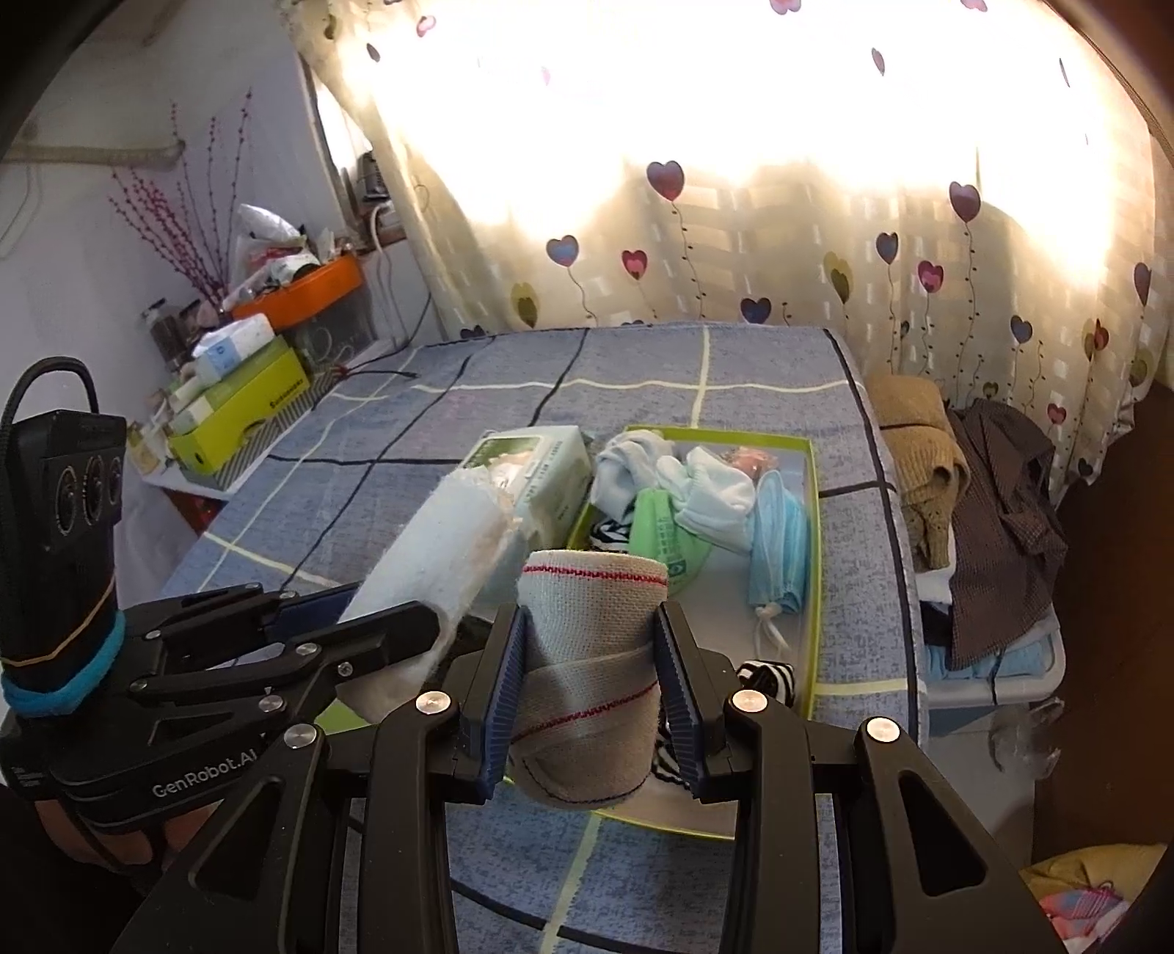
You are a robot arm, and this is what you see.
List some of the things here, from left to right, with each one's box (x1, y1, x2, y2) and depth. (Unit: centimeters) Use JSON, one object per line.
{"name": "tissue box", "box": [169, 339, 309, 475], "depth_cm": 63.3}
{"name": "orange plastic container", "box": [232, 254, 364, 332], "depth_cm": 63.5}
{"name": "tissue box", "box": [461, 426, 591, 619], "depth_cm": 29.7}
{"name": "white sock", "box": [510, 550, 668, 809], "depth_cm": 10.3}
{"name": "green shallow box", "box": [567, 424, 822, 718], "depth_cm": 25.5}
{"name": "white sock", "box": [589, 430, 674, 522], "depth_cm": 29.1}
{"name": "black white striped cloth", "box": [589, 518, 631, 553], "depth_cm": 28.9}
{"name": "green packet", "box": [629, 489, 712, 595], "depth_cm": 26.9}
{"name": "black white striped cloth", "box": [651, 660, 795, 788], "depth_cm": 17.8}
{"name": "white sock", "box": [657, 447, 756, 554], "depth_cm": 25.1}
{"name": "blue face mask", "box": [748, 470, 810, 652], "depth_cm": 24.2}
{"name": "brown folded sweater", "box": [866, 374, 969, 570], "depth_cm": 38.0}
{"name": "dark brown garment", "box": [920, 602, 953, 658], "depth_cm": 45.7}

